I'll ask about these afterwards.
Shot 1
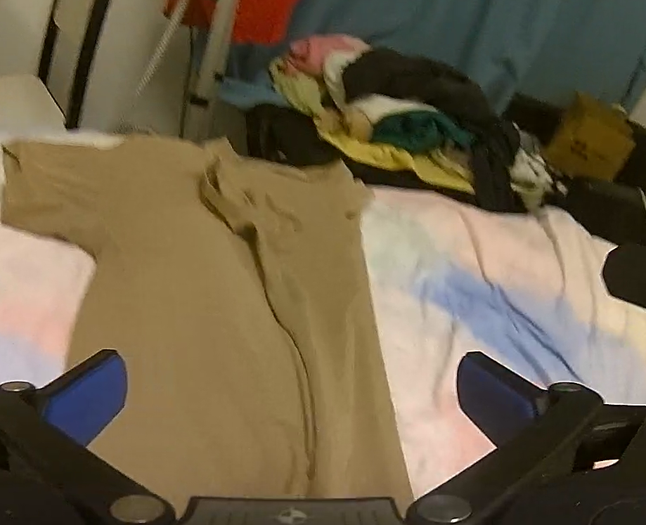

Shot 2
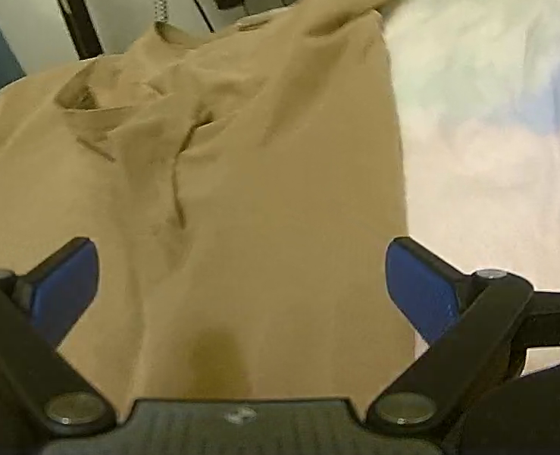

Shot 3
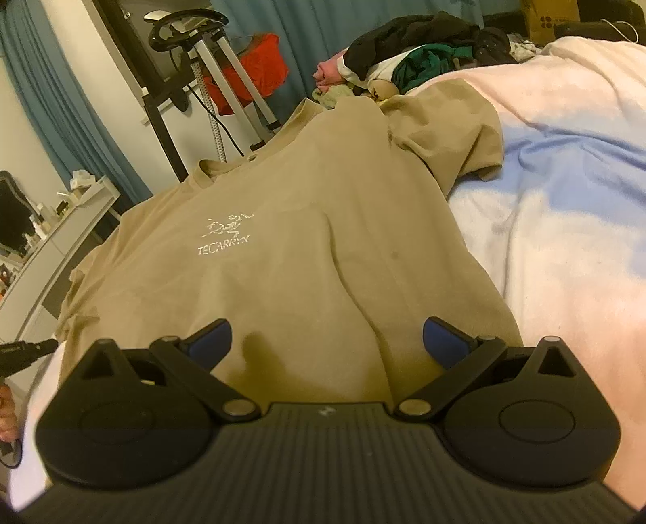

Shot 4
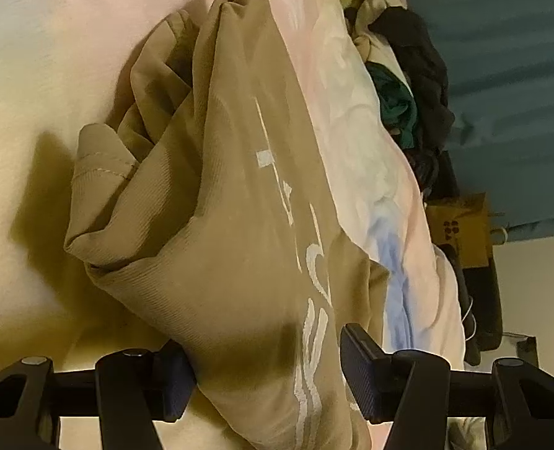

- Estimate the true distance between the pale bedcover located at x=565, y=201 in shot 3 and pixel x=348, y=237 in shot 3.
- 154 mm
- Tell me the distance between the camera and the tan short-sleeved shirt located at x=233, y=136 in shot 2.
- 339 mm
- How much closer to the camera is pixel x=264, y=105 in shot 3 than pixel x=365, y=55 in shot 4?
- 221 mm
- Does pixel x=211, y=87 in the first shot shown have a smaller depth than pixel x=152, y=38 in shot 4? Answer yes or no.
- no
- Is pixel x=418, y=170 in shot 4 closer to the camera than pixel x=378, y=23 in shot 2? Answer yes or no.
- no
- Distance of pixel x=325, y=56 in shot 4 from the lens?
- 463 mm
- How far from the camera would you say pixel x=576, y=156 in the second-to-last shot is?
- 171 mm
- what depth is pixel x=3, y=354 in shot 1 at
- 431 mm
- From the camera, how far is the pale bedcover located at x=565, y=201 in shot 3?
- 151 mm
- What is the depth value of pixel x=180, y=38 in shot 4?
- 210 mm
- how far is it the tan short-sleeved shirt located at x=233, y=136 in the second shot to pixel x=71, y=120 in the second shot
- 152 mm
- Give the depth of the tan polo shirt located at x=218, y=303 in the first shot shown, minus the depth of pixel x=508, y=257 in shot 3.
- 439 mm
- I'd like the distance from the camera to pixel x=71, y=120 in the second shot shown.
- 409 mm
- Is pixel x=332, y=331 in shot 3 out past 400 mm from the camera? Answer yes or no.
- no
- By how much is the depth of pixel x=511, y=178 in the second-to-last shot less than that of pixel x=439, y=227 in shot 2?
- 50 mm
